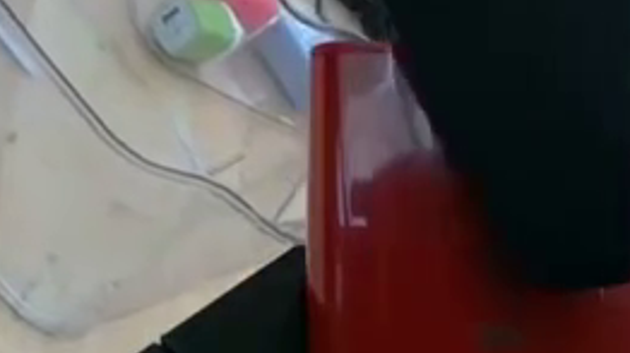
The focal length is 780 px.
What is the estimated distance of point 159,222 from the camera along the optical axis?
35.7 cm

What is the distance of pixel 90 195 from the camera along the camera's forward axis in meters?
0.331

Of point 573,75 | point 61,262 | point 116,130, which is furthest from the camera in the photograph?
point 116,130

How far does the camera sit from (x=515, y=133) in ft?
0.239

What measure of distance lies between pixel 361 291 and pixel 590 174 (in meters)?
0.027

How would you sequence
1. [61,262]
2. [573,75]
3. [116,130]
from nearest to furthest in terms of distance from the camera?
[573,75]
[61,262]
[116,130]

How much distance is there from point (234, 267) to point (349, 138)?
307 mm

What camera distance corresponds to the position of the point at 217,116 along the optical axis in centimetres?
43.5

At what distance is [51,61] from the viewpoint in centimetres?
35.0

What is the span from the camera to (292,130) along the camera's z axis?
1.624 ft

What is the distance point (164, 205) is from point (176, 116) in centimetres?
5.9

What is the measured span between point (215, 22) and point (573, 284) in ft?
1.202

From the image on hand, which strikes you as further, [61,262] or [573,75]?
[61,262]

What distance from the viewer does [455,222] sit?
0.266 ft

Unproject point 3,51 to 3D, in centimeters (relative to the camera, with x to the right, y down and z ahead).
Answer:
(-12.5, -5.1, 33.0)

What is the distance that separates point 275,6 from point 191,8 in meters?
0.077

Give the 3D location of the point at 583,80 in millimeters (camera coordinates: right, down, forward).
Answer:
(25, -9, 70)

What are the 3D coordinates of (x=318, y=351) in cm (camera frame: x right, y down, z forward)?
(0.1, 1.9, 8.4)

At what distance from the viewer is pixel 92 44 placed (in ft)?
1.239

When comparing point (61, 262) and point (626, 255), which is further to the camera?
point (61, 262)

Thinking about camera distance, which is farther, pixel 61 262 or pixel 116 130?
pixel 116 130

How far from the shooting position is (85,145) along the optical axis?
0.343 meters

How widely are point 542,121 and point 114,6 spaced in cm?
36.5
